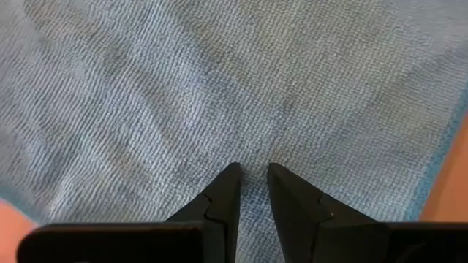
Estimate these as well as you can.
[request] Please give the three-axis offset from the jaws to the cloth at pixel (159, 90).
[reply] Left: 4.5 centimeters, then up: 3.7 centimeters, then forward: 1.1 centimeters
